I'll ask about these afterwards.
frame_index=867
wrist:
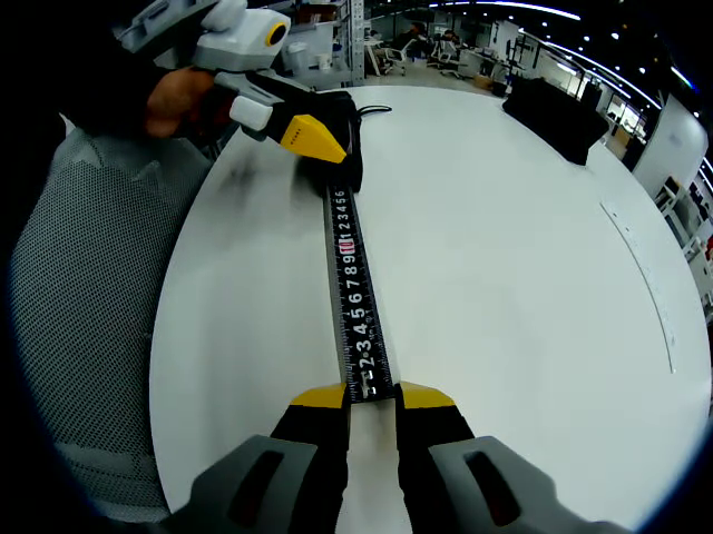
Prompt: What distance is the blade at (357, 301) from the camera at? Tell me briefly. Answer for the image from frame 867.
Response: Approximately 141 mm.

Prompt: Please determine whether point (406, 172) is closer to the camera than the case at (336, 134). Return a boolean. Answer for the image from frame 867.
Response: false

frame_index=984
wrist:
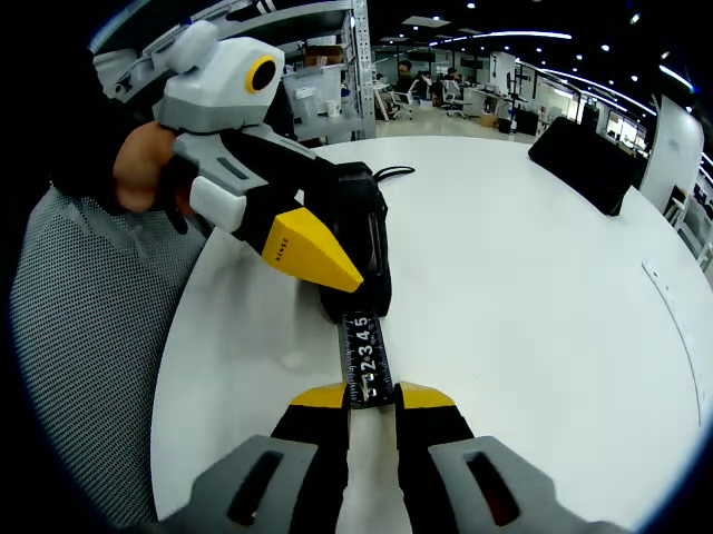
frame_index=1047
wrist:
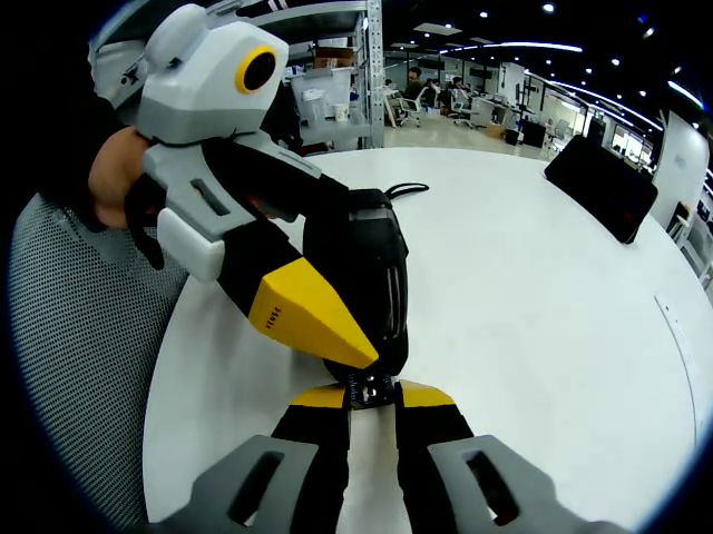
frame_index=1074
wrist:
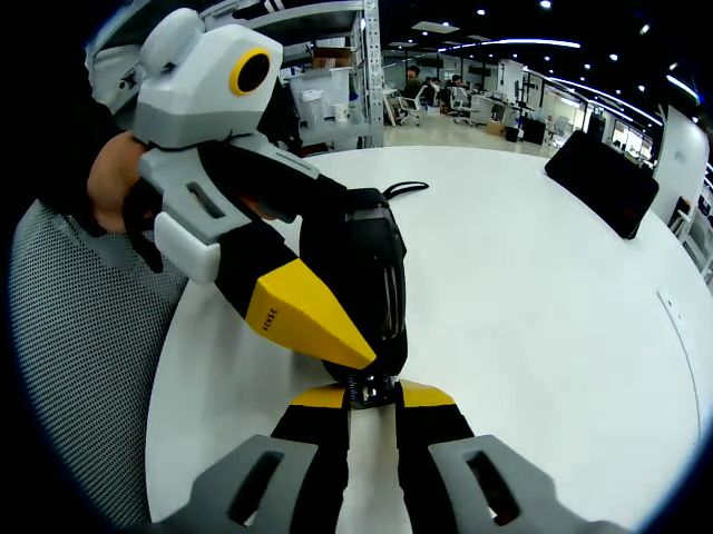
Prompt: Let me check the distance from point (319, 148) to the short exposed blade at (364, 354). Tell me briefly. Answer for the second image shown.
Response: About 448 mm.

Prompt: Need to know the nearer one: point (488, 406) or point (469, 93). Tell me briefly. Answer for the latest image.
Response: Point (488, 406) is closest.

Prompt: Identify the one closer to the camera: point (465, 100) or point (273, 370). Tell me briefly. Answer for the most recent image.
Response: Point (273, 370) is nearer the lens.

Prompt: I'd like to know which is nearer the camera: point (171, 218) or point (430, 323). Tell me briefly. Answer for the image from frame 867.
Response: The closer one is point (430, 323).

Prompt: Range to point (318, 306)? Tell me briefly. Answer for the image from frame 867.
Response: I'd estimate 152 mm.

